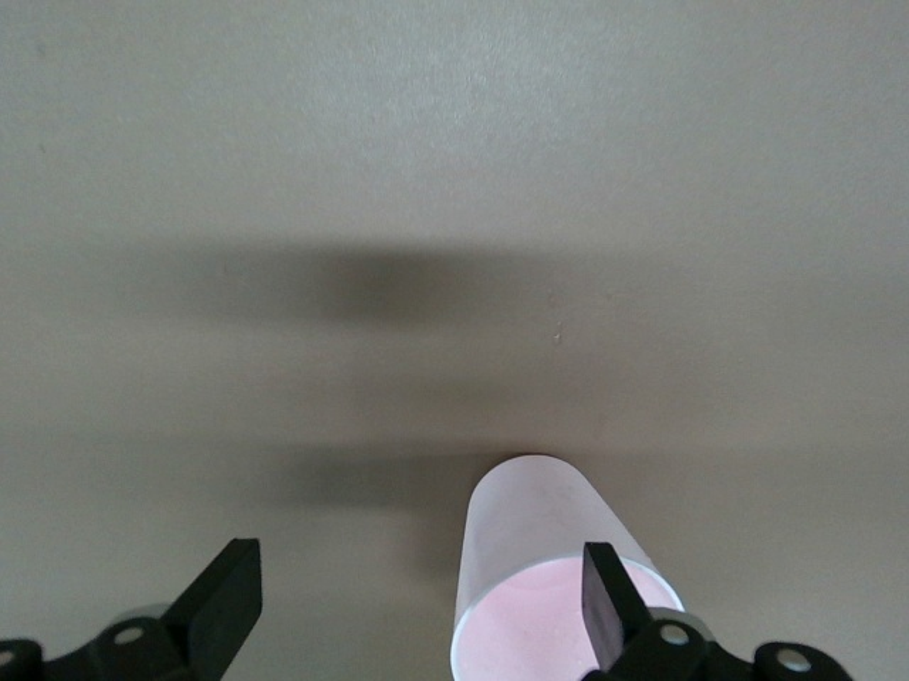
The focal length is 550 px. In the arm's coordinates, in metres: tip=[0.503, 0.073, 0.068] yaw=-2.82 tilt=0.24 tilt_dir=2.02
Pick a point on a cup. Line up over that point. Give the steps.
Cup: at (546, 561)
Going straight down, the gripper lands at: (428, 433)
Error right in the picture ≈ 0.035 m
Error up in the picture ≈ 0.000 m
Picture right, in the arm's axes = (cos(yaw), sin(yaw)) = (cos(-2.82), sin(-2.82)) = (-0.949, -0.316)
Picture up, in the arm's axes = (-sin(yaw), cos(yaw)) = (0.316, -0.949)
Move = error right × picture right + error up × picture up = 0.035 × (-0.949, -0.316) + 0.000 × (0.316, -0.949) = (-0.033, -0.011) m
Target = tip + move = (0.503, 0.073) + (-0.033, -0.011) = (0.470, 0.062) m
Distance to move = √((-0.033)² + (-0.011)²) = 0.035 m
Already lined up (within 0.02 m)? 0.035 ≥ 0.02, so no
